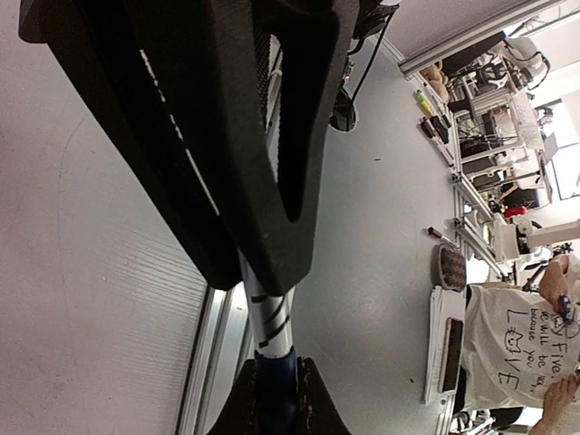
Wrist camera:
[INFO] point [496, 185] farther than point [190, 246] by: 204.0 centimeters
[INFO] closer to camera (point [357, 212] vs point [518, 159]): point [357, 212]
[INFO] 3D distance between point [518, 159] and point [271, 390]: 214.3 centimeters
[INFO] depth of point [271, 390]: 7.4 centimeters
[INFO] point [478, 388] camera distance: 63.4 centimeters
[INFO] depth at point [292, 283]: 6.6 centimeters
